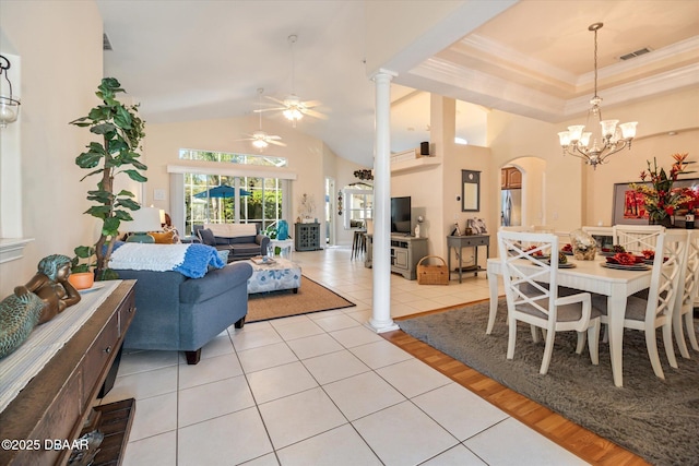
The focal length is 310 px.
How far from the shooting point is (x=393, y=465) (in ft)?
4.64

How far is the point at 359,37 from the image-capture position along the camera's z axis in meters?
4.09

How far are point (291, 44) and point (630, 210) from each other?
5.15 m

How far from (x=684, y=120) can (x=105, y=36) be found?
258 inches

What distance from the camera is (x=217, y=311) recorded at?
2.54 meters

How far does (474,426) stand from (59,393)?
5.83 feet

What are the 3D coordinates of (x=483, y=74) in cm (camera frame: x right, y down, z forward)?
(155, -184, 362)

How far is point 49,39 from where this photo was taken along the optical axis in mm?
2074

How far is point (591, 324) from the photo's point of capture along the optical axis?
7.18 feet

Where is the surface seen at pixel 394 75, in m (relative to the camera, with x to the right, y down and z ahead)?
(0.44, -1.53, 3.03)

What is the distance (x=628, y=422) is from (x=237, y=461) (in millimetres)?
2010

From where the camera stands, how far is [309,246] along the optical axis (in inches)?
359

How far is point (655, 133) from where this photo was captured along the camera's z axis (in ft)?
12.7

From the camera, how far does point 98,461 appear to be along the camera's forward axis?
1.37 metres

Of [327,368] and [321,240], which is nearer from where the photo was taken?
[327,368]

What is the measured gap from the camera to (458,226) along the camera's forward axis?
17.4 feet

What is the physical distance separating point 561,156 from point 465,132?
9.51 feet

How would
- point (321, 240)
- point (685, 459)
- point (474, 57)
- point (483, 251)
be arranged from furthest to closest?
point (321, 240), point (483, 251), point (474, 57), point (685, 459)

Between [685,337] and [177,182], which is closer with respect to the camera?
[685,337]

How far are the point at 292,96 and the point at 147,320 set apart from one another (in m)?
3.62

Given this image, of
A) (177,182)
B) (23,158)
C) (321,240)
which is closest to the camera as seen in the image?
(23,158)

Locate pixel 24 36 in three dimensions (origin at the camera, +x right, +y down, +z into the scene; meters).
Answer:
(-1.83, -1.11, 1.76)
